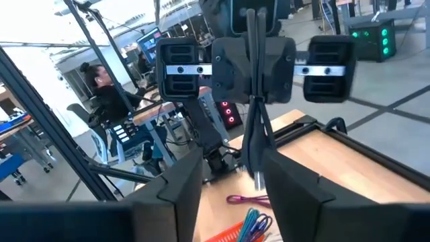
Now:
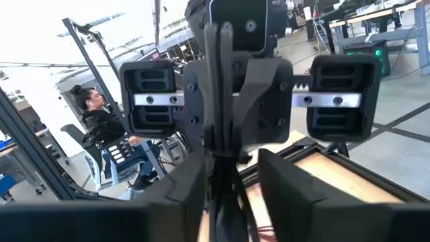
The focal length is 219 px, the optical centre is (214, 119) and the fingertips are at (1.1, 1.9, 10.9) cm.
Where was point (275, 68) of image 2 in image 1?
[284, 44]
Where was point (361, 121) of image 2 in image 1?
[344, 87]
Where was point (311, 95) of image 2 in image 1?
[308, 67]
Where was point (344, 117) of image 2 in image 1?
[332, 84]
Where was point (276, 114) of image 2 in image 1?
[283, 79]
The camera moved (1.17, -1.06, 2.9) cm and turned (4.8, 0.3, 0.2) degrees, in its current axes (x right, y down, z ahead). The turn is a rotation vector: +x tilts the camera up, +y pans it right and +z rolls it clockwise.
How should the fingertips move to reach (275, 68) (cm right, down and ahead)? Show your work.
Same point in image 1: (284, 44)
Lens distortion: small
With the camera's turn undone = (284, 44) rotated by (-4.8, -0.3, -0.2) degrees = (281, 64)
Parallax in x = 281 − 275 = 6 px, too small to triangulate
Depth by eye ≈ 14.2 cm
Right of the camera = (x − centre x) × depth / focal length = (275 − 214) × 14.2 / 219 = 4.0 cm
Down from the camera = (y − centre y) × depth / focal length = (68 − 119) × 14.2 / 219 = -3.3 cm
Offset = (right, down, depth) − fingertips = (4.0, -3.3, 14.2) − (1.1, 1.9, 10.9) = (2.9, -5.2, 3.3) cm
Between the fingers? no
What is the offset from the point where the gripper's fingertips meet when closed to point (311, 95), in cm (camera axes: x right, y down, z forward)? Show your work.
Same point in image 1: (308, 67)
Lens distortion: small
With the camera's turn undone = (308, 67) rotated by (-4.8, -0.3, -0.2) degrees = (305, 86)
Parallax in y = 86 − 95 = -9 px, too small to triangulate
Depth by eye ≈ 15.7 cm
Right of the camera = (x − centre x) × depth / focal length = (311 − 214) × 15.7 / 219 = 7.0 cm
Down from the camera = (y − centre y) × depth / focal length = (95 − 119) × 15.7 / 219 = -1.7 cm
Offset = (right, down, depth) − fingertips = (7.0, -1.7, 15.7) − (1.1, 1.9, 10.9) = (5.9, -3.6, 4.8) cm
Between the fingers? no
